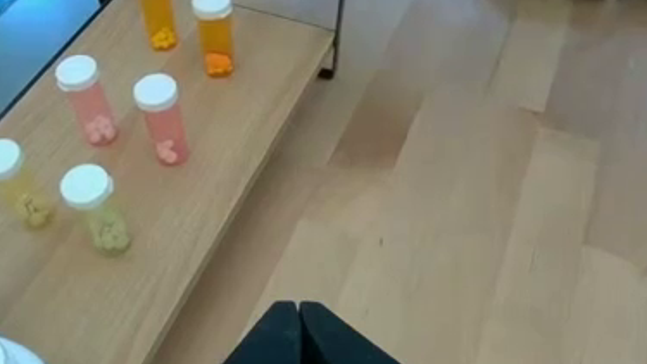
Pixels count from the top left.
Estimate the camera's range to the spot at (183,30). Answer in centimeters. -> 46.7 cm
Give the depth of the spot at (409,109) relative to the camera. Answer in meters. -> 0.502 m
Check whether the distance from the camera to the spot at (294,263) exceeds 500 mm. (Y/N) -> N
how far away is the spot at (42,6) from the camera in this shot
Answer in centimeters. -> 186.2 cm
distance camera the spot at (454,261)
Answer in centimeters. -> 40.8 cm
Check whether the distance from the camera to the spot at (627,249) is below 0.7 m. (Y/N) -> Y
